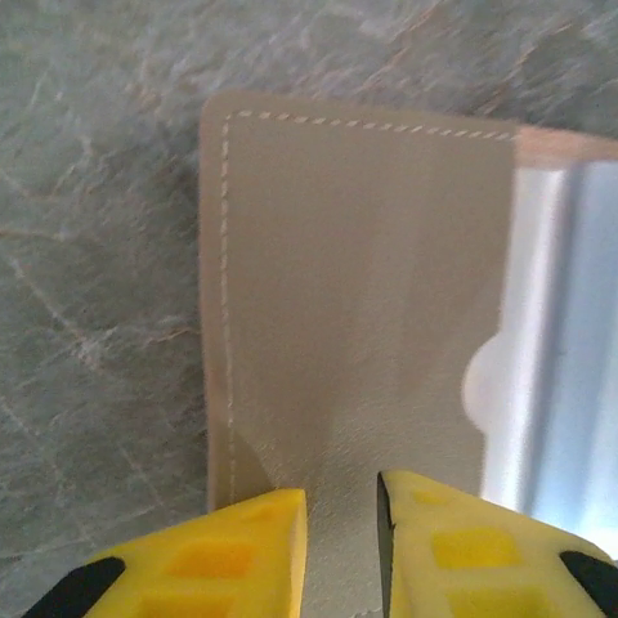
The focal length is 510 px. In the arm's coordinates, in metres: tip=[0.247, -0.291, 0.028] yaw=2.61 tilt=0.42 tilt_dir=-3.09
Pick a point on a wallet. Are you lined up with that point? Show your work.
Wallet: pixel (359, 234)
Going straight down, the gripper lands at: (325, 472)
Error right in the image ≈ 0.009 m
Error up in the image ≈ 0.047 m
Image right, in the arm's axes = (cos(yaw), sin(yaw)) = (cos(2.61), sin(2.61)) = (-0.862, 0.507)
Image up, in the arm's axes = (-sin(yaw), cos(yaw)) = (-0.507, -0.862)
Move = error right · image right + error up · image up = 0.009 · (-0.862, 0.507) + 0.047 · (-0.507, -0.862) = (-0.032, -0.036) m
Goal = tip + move = (0.247, -0.291) + (-0.032, -0.036) = (0.215, -0.327) m
Length of the move = √((-0.032)² + (-0.036)²) = 0.048 m
Lined up (within 0.02 m)? 0.048 ≥ 0.02, so no
